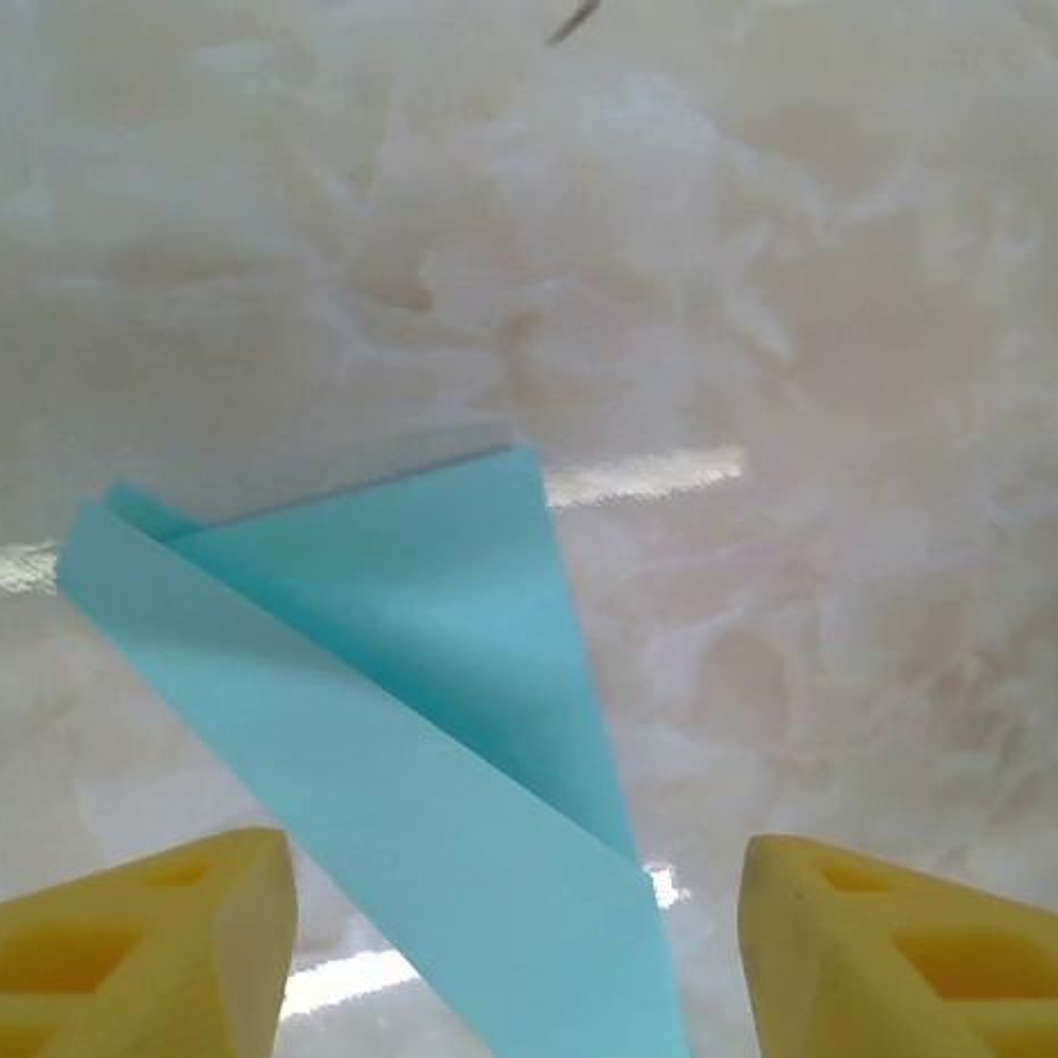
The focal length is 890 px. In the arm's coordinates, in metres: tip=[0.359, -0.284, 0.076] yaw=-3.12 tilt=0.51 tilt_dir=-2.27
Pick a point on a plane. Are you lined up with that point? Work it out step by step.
Plane: pixel (417, 724)
Going straight down, the gripper lands at: (395, 725)
Gap right in the image ≈ 0.004 m
Gap up in the image ≈ 0.000 m
Image right, in the arm's axes = (cos(yaw), sin(yaw)) = (cos(-3.12), sin(-3.12)) = (-1.000, -0.022)
Image up, in the arm's axes = (-sin(yaw), cos(yaw)) = (0.022, -1.000)
Move = gap right × image right + gap up × image up = 0.004 × (-1.000, -0.022) + 0.000 × (0.022, -1.000) = (-0.004, 0.000) m
Target = tip + move = (0.359, -0.284) + (-0.004, 0.000) = (0.355, -0.284) m
Distance to move = √((-0.004)² + 0.000²) = 0.004 m
Lined up (within 0.02 m)? 0.004 < 0.02, so yes
